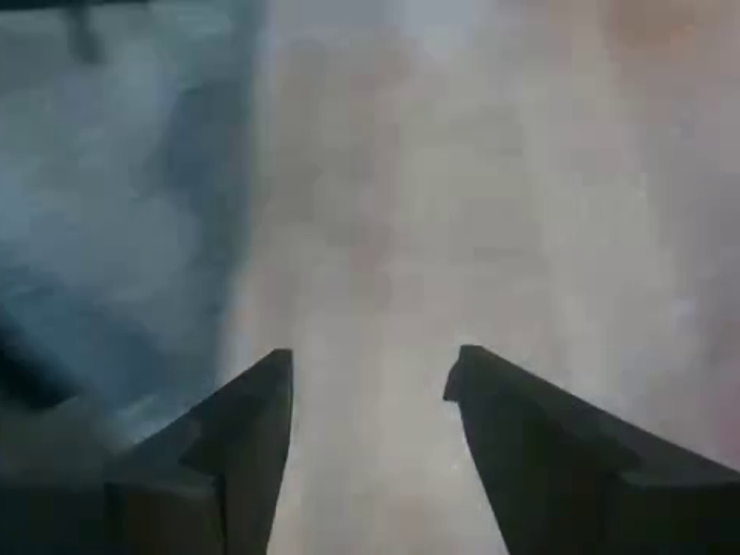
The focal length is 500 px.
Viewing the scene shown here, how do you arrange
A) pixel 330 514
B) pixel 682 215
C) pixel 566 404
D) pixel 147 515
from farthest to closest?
pixel 682 215
pixel 330 514
pixel 566 404
pixel 147 515

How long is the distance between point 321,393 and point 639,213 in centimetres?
16.5

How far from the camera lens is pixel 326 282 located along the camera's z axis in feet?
0.726

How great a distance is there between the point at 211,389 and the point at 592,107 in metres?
0.236

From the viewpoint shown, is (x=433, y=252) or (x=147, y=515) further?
(x=433, y=252)

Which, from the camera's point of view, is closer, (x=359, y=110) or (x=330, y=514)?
(x=330, y=514)

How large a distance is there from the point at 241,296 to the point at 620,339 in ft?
0.519

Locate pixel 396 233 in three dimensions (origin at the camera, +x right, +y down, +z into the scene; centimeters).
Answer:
(1.2, -2.0, 23.3)

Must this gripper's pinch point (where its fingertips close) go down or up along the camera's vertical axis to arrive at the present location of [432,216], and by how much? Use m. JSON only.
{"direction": "up", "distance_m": 0.047}

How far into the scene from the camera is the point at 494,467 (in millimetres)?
89

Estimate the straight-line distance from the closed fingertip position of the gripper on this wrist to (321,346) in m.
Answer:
0.100

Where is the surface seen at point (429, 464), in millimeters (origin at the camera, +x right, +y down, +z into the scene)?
(21, 69, 185)

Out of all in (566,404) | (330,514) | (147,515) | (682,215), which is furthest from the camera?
(682,215)

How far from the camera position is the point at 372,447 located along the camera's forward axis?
0.616 feet

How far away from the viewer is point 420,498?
0.179 metres

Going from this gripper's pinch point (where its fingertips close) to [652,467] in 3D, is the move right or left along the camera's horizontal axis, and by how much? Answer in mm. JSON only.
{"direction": "right", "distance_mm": 32}

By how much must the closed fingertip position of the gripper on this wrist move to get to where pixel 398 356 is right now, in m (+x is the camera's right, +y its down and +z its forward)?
(0.010, 0.013, 0.095)

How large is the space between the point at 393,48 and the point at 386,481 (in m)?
0.239

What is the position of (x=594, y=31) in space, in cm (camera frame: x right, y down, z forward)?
(12.8, -14.2, 29.9)

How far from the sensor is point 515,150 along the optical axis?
25.7 cm

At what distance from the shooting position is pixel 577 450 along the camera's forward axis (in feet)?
0.217

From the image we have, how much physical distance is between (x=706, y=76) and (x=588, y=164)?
3.64 inches

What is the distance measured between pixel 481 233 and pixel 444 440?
95 millimetres

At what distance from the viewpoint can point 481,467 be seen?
0.311ft

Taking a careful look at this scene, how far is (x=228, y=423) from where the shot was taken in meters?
0.068

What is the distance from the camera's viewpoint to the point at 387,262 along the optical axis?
0.742ft

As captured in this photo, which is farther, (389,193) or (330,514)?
(389,193)
